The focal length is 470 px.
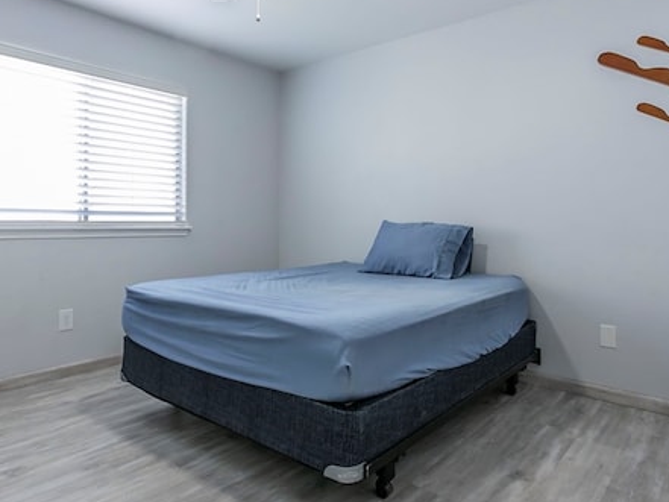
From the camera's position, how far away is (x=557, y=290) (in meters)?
3.05

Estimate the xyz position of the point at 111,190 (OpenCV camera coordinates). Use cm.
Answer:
(-157, -43, 320)

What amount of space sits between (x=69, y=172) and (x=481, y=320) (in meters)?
2.66

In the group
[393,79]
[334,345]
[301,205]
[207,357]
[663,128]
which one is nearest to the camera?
[334,345]

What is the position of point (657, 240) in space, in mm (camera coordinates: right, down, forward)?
(1719, -64, 2719)

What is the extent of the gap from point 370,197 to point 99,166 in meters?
2.06

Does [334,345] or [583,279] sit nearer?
[334,345]

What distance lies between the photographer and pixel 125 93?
3.24 meters

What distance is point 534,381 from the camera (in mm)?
3146

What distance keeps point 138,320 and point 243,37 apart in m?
2.31

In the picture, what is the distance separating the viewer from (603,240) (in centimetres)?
288

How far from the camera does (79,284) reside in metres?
3.04

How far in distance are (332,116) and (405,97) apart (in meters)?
0.70

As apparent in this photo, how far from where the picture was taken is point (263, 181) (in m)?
4.33

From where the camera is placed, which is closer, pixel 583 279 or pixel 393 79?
pixel 583 279

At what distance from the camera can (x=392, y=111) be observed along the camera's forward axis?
12.2ft

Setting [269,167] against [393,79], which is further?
[269,167]

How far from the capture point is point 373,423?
1.66m

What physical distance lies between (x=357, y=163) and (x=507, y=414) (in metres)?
2.17

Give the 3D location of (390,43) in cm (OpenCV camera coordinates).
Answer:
(43, -162, 367)

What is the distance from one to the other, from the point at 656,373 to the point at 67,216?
3.59m

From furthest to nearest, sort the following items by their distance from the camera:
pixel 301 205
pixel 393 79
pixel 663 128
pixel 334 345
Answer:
1. pixel 301 205
2. pixel 393 79
3. pixel 663 128
4. pixel 334 345

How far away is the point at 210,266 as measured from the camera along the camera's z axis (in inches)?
153
